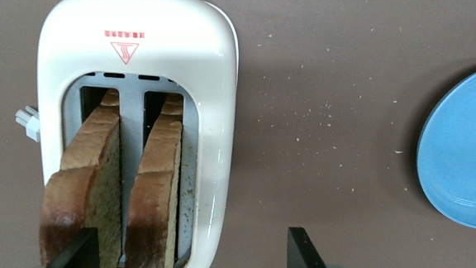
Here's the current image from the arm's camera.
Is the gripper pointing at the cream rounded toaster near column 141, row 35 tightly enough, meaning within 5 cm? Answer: no
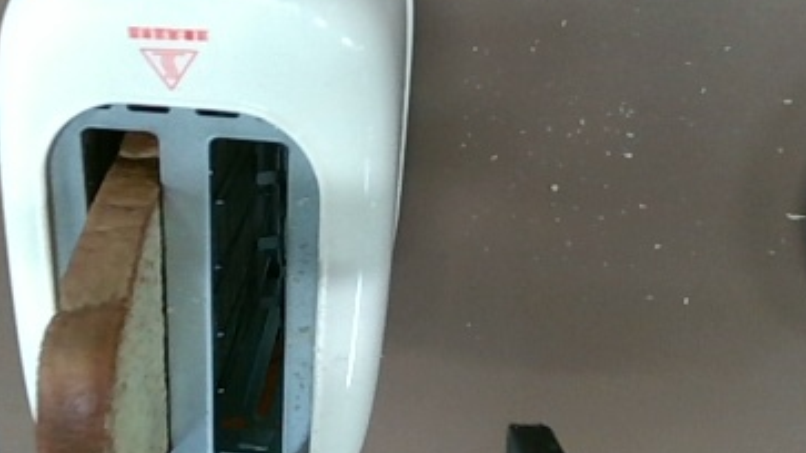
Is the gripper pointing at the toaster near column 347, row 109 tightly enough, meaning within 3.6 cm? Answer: no
